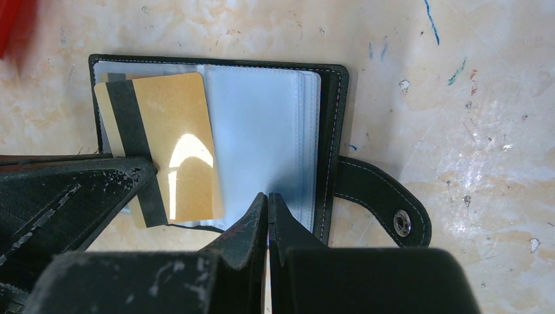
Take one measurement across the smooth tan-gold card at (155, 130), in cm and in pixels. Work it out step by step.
Actual span ≈ 8.4 cm
Endpoints: (147, 77), (169, 221)
Apparent span = sqrt((169 - 147)^2 + (221 - 77)^2) = 146 px
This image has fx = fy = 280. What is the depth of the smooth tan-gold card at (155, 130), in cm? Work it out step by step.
Depth = focal length * actual span / apparent span = 280 * 8.4 / 146 = 16.1 cm
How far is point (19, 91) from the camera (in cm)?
23.0
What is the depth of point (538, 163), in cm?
10.9
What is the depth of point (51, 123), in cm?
22.4
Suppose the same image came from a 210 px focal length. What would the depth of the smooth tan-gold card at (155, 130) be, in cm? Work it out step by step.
Depth = focal length * actual span / apparent span = 210 * 8.4 / 146 = 12.1 cm
